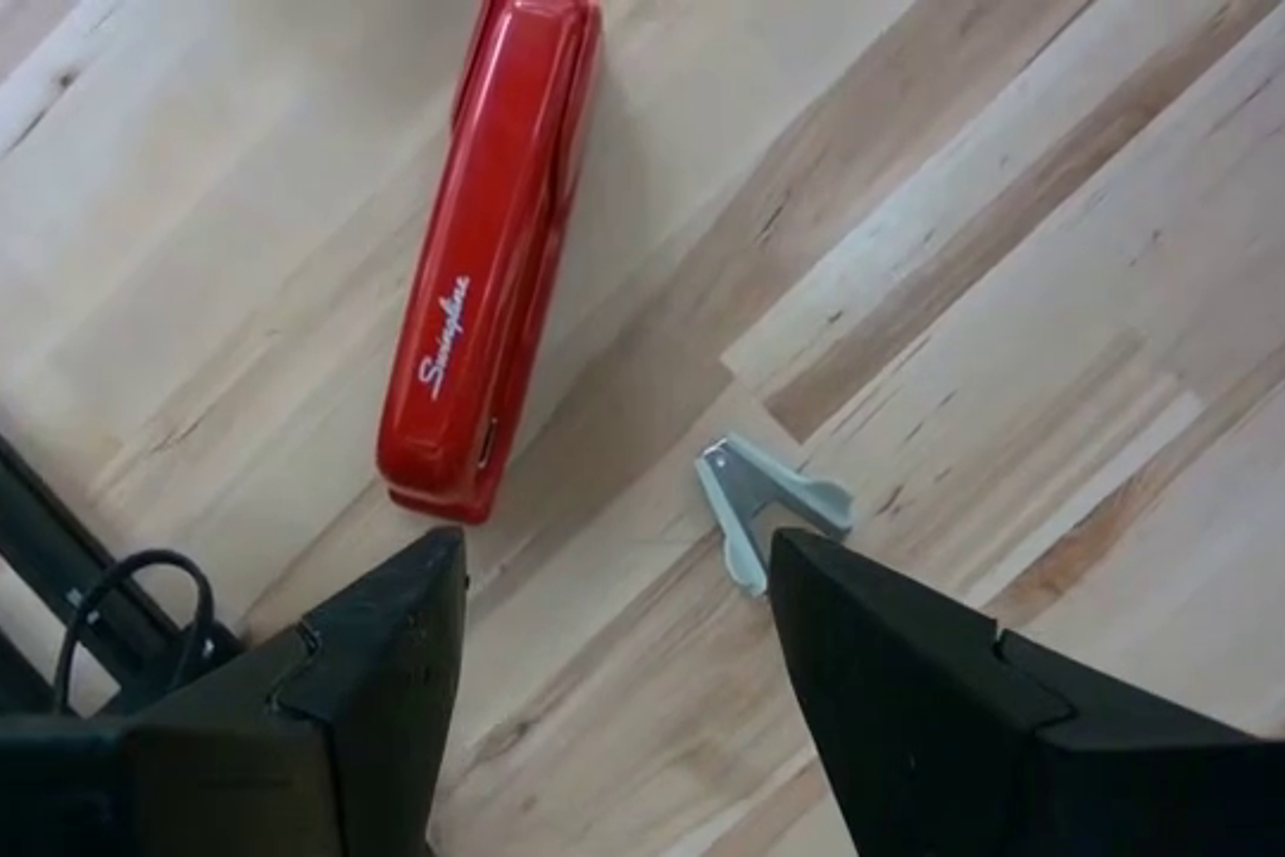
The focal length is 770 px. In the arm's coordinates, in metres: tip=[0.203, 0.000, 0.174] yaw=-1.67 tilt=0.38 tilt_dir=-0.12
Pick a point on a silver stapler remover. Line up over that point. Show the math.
Silver stapler remover: pixel (755, 484)
Where the gripper would land: (570, 504)
Gap right in the image ≈ 0.065 m
Gap up in the image ≈ 0.007 m
Image right, in the arm's axes = (cos(yaw), sin(yaw)) = (cos(-1.67), sin(-1.67)) = (-0.099, -0.995)
Image up, in the arm's axes = (-sin(yaw), cos(yaw)) = (0.995, -0.099)
Move = gap right * image right + gap up * image up = 0.065 * (-0.099, -0.995) + 0.007 * (0.995, -0.099) = (0.001, -0.065) m
Goal = tip + move = (0.203, 0.000) + (0.001, -0.065) = (0.204, -0.065) m
Distance to move = sqrt(0.001^2 + (-0.065)^2) = 0.065 m
Lined up to begin with (within 0.02 m)? 0.065 >= 0.02, so no
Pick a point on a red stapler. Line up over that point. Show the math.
Red stapler: pixel (489, 258)
Where the gripper would land: (570, 504)
Gap right in the image ≈ -0.027 m
Gap up in the image ≈ 0.077 m
Image right, in the arm's axes = (cos(yaw), sin(yaw)) = (cos(-1.67), sin(-1.67)) = (-0.099, -0.995)
Image up, in the arm's axes = (-sin(yaw), cos(yaw)) = (0.995, -0.099)
Move = gap right * image right + gap up * image up = -0.027 * (-0.099, -0.995) + 0.077 * (0.995, -0.099) = (0.079, 0.019) m
Goal = tip + move = (0.203, 0.000) + (0.079, 0.019) = (0.282, 0.019) m
Distance to move = sqrt(0.079^2 + 0.019^2) = 0.081 m
Lined up to begin with (within 0.02 m)? 0.081 >= 0.02, so no
